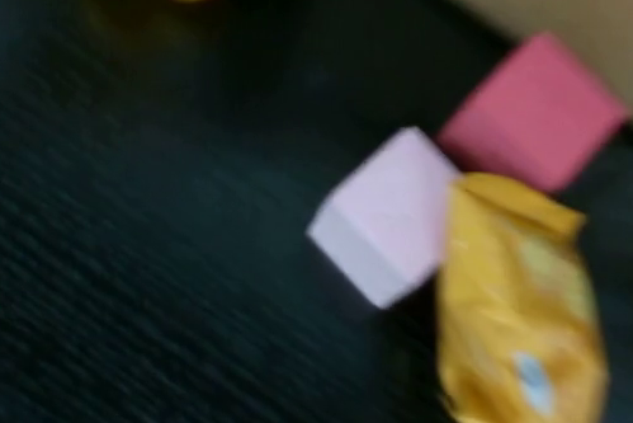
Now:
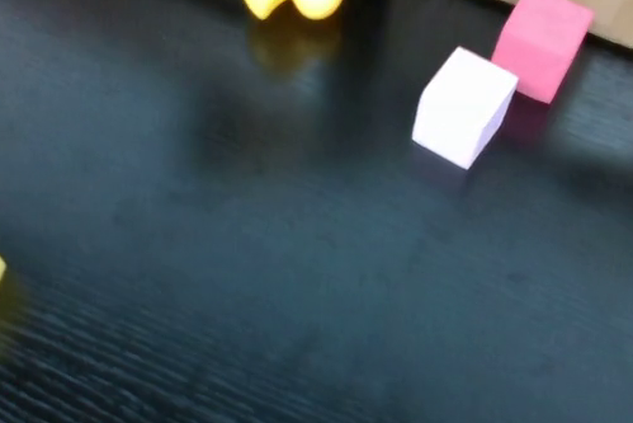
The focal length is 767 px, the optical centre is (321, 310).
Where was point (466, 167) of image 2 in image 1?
[377, 305]
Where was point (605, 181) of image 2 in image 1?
hidden
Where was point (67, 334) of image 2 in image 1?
out of view
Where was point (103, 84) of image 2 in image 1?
out of view
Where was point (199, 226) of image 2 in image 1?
out of view
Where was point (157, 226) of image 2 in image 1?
out of view
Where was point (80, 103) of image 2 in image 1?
out of view
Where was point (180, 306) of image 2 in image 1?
out of view
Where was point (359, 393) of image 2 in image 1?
out of view
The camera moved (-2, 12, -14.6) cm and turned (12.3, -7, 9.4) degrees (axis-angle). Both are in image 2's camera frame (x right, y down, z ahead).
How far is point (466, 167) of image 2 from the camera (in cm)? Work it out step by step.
Same point in image 1: (377, 305)
Lens distortion: small
Without the rotation = (377, 305) rotated by (-12.3, 7, -9.4) degrees = (487, 455)
Parallax in y = 455 - 167 = 288 px
Pixels from centre = 455 - 310 = 145 px
Depth = (focal length * move down - pixels from centre * move ahead) / parallax = (767 * 12 - 145 * (-14.6)) / 288 = (9204 - (-2117)) / 288 = 11321 / 288 = 39.3 cm
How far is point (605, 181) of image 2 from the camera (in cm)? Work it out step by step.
Same point in image 1: hidden, so can't triangulate
Depth by eye: about 39.6 cm
